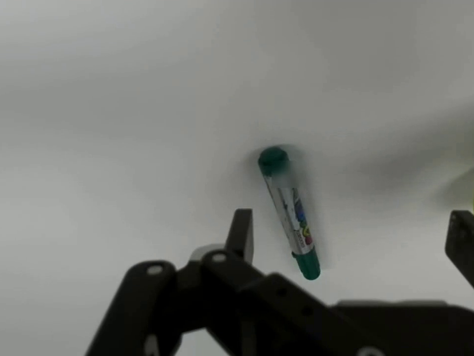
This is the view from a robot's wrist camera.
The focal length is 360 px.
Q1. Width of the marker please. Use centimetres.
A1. ~2 cm

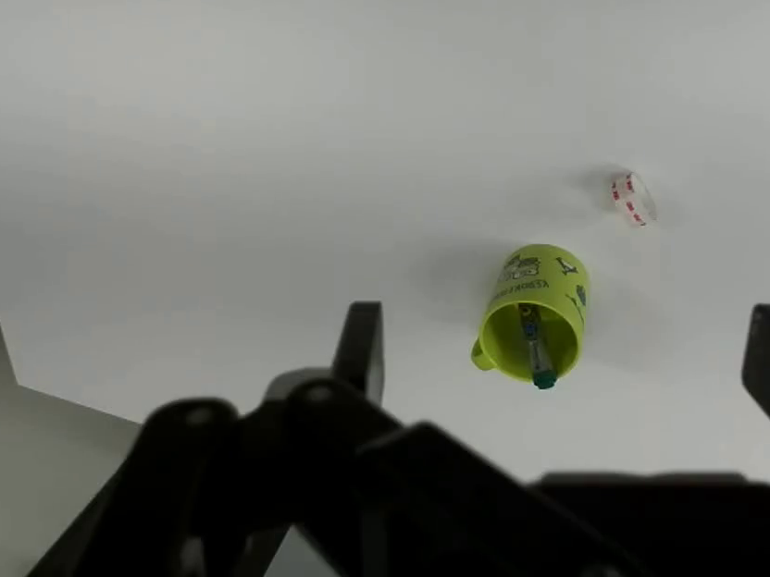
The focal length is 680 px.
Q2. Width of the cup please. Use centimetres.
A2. ~8 cm

